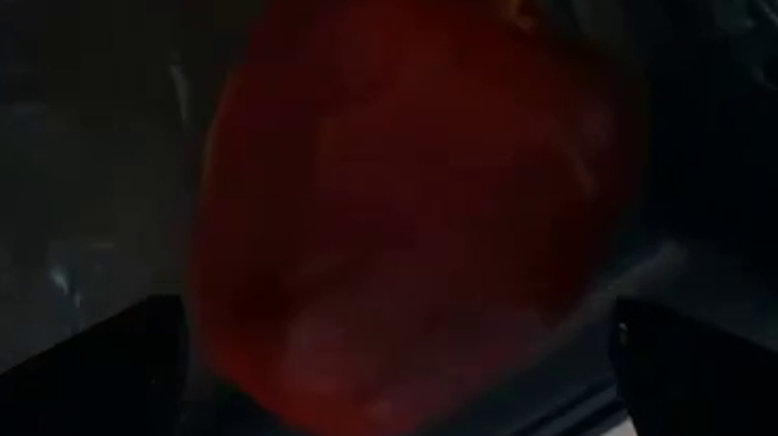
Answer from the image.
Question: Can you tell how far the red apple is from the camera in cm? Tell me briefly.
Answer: Measured from the camera, the red apple is 9.6 cm away.

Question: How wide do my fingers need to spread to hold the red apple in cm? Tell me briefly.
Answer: For the red apple, the width is 6.4 cm.

